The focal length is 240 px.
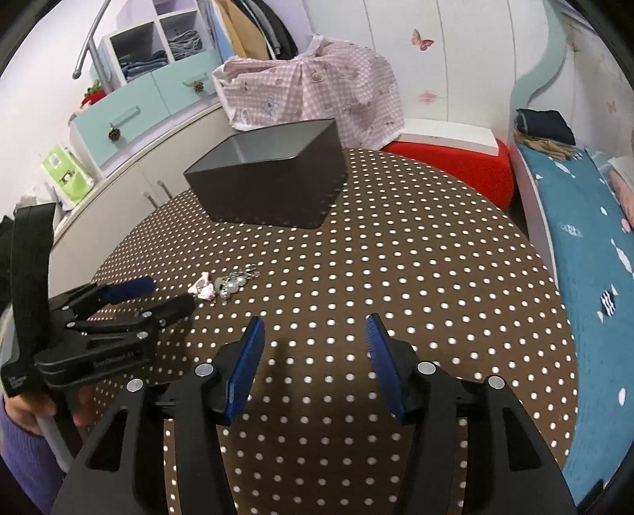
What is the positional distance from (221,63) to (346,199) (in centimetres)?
119.5

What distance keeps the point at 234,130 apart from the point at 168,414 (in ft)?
3.815

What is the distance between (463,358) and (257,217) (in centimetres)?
20.7

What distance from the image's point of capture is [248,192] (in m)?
0.206

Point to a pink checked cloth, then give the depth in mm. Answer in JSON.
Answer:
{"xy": [317, 87], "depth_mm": 679}

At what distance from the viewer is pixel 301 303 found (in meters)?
0.164

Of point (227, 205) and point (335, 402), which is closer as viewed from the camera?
point (335, 402)

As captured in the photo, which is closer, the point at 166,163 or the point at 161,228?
the point at 161,228

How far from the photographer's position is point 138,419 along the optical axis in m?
0.048

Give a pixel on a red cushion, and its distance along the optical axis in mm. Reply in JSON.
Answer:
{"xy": [456, 166], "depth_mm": 978}

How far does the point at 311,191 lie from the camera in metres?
0.188

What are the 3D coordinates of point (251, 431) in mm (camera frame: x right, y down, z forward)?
(-35, 95, 113)

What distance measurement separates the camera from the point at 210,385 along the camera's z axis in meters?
0.072

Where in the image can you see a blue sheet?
(575, 238)

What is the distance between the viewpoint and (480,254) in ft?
0.491

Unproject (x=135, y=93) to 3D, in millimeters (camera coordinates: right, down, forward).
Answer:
(-696, -673, 591)

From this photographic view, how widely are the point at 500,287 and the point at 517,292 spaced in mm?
14

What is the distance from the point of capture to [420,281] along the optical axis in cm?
15.1

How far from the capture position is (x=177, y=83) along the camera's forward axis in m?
0.724

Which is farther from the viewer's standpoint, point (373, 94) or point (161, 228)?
point (373, 94)
